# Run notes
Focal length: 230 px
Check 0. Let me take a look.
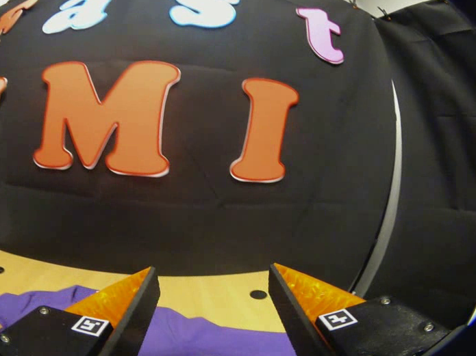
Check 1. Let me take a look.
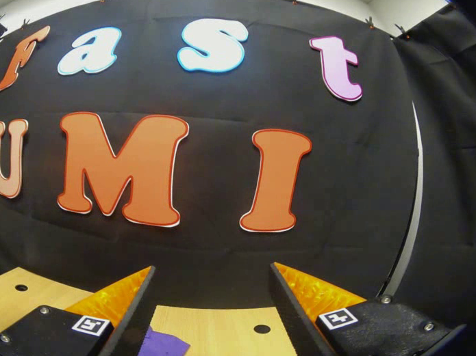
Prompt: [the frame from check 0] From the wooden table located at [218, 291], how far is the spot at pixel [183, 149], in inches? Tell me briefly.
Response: My estimate is 18.6 inches.

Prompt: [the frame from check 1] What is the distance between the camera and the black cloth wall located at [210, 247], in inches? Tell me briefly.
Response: Approximately 21.4 inches.

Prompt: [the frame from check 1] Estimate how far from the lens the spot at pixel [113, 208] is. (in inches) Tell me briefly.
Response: The camera is 18.5 inches from the spot at pixel [113, 208].

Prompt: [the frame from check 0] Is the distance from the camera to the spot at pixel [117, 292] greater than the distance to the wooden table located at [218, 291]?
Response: No.

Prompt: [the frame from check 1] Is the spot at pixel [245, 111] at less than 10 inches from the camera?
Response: No.

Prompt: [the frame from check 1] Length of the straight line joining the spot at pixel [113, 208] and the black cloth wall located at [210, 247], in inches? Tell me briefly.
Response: About 10.9 inches.

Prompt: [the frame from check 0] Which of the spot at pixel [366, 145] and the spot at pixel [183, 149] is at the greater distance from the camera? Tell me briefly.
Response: The spot at pixel [366, 145] is further away.

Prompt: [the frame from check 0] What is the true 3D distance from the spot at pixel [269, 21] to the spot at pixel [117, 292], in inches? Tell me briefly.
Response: approx 27.2 inches

